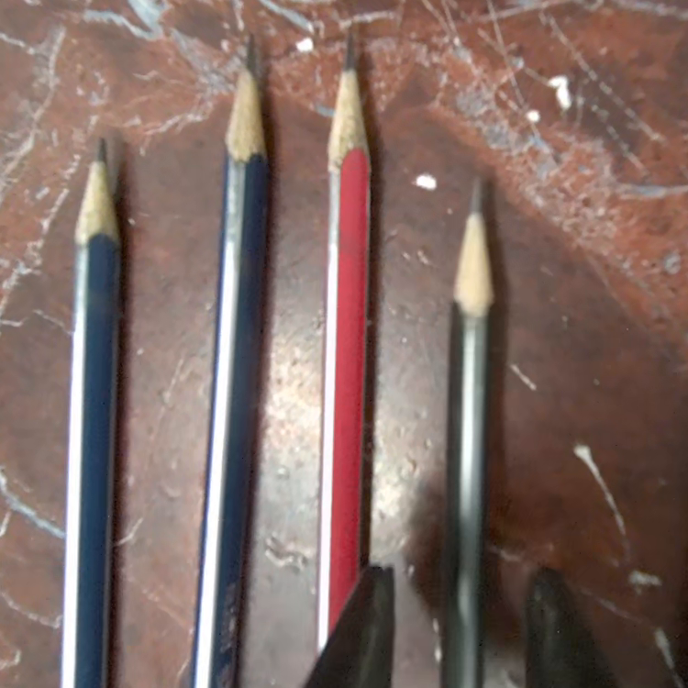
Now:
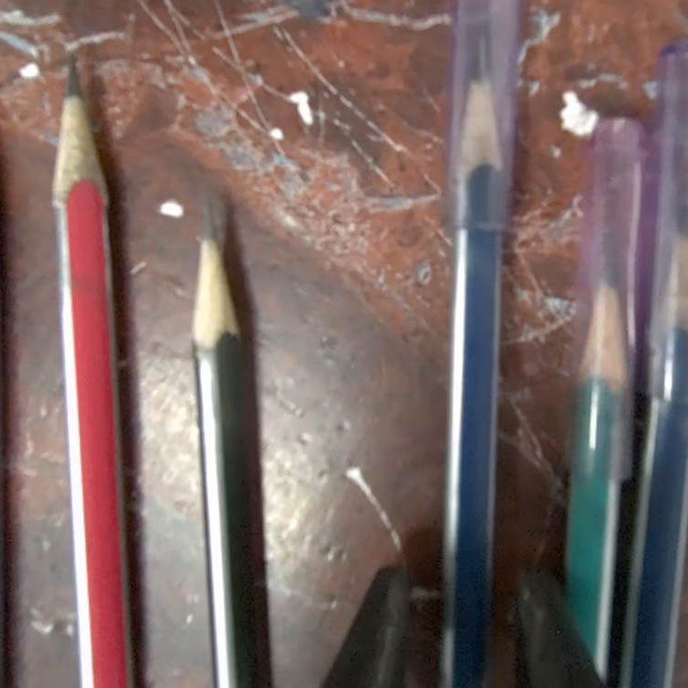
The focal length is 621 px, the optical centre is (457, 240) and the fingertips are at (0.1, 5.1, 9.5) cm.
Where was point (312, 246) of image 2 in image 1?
[559, 227]
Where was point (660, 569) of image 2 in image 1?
out of view
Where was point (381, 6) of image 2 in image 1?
out of view
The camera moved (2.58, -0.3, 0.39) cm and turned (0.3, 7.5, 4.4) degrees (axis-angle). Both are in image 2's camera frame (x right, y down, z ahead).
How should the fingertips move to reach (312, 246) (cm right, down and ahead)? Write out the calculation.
Match in image 1: (559, 227)
Lens distortion: small
Corrected for the turn = (559, 227) rotated by (-0.3, -7.5, -4.4) degrees = (476, 226)
Disparity in x = 476 - 312 = 164 px
Pixels from centre = 476 - 457 = 19 px
Depth = (focal length * move right - pixels from centre * move ahead) / disparity = (621 * 2.58 - 19 * 0.39) / 164 = (1602.18 - 7.41) / 164 = 1594.77 / 164 = 9.7 cm
Right of the camera = (x - centre x) * depth / focal length = (312 - 457) * 9.7 / 621 = -2.3 cm
Down from the camera = (y - centre y) * depth / focal length = (246 - 240) * 9.7 / 621 = 0.1 cm
From the fingertips = (right, down, depth) - fingertips = (-2.3, 0.1, 9.7) - (0.1, 5.1, 9.5) = (-2.4, -5.0, 0.2) cm
If I closed now, would that point be between the fingertips? no
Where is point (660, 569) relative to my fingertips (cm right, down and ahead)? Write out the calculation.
Match in image 1: out of view, so can't triangulate
Depth: about 9.2 cm
Right of the camera: about 3.0 cm
Down from the camera: about 4.5 cm
From the fingertips = (right, down, depth) - fingertips = (3.0, 4.5, 9.2) - (0.1, 5.1, 9.5) = (2.9, -0.6, -0.3) cm
If I closed now, would that point be between the fingertips? maybe
